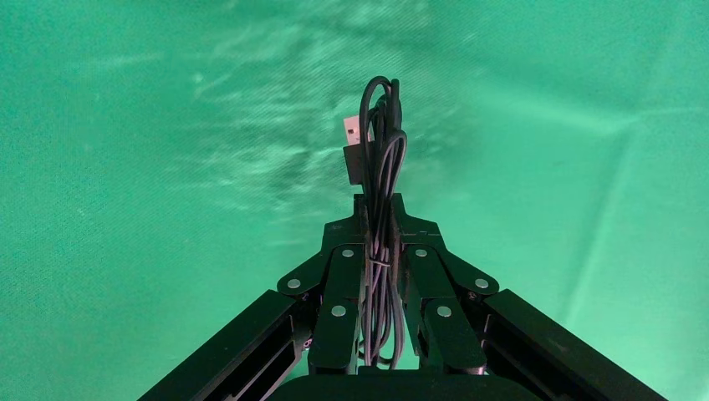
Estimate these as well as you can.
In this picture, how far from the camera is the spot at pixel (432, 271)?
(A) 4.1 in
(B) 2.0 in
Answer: A
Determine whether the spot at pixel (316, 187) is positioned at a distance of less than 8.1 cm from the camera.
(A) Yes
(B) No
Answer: B
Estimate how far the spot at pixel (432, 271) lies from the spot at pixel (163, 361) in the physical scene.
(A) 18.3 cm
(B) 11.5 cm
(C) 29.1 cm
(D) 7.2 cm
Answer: A
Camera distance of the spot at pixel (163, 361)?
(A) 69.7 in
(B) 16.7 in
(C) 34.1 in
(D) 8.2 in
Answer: D
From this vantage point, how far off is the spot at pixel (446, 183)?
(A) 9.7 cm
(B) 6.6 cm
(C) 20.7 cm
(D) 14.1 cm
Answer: C
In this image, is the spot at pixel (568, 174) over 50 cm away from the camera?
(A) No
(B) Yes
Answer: A
